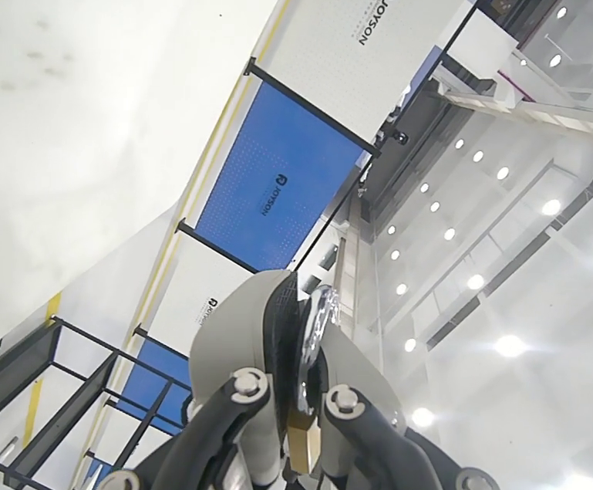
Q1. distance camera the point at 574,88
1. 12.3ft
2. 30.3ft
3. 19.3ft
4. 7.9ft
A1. 2

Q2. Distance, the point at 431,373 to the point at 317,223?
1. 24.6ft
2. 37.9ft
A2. 1

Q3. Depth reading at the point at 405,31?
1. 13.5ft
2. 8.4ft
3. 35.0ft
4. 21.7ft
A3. 2

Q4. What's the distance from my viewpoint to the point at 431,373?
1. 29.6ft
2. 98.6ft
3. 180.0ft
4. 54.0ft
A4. 1

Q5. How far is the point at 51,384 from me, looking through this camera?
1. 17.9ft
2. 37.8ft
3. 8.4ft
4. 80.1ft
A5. 3

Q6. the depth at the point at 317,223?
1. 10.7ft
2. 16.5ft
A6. 1

